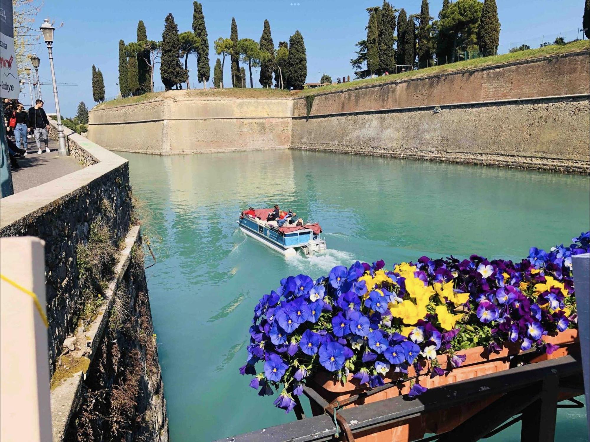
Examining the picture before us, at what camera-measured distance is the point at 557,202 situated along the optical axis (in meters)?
14.0

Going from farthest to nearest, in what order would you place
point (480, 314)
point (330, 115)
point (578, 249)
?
point (330, 115) → point (578, 249) → point (480, 314)

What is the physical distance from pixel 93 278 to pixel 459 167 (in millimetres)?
21847

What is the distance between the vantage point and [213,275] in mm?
11203

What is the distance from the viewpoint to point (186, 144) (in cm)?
3756

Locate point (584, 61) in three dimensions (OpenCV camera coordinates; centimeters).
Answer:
(1161, -641, 1842)

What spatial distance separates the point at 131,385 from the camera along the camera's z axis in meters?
3.62

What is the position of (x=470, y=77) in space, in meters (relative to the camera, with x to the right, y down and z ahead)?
(9.04, -7.38, 23.59)

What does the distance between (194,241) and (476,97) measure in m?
17.0

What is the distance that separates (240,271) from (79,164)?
4467 mm

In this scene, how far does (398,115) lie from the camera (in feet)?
92.9

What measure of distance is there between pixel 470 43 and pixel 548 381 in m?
35.1

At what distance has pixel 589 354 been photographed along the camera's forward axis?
0.99m

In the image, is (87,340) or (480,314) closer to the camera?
(480,314)

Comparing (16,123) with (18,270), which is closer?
(18,270)

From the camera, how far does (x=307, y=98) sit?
37531 millimetres

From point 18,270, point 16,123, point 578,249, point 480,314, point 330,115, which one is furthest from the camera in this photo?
point 330,115

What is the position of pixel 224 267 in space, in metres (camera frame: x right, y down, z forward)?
(-1.82, 1.20, 11.76)

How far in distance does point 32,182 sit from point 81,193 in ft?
12.9

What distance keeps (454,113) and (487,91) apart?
80.6 inches

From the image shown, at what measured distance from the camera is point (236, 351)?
778 centimetres

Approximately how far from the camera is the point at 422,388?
1797 millimetres

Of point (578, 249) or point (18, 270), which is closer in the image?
point (18, 270)
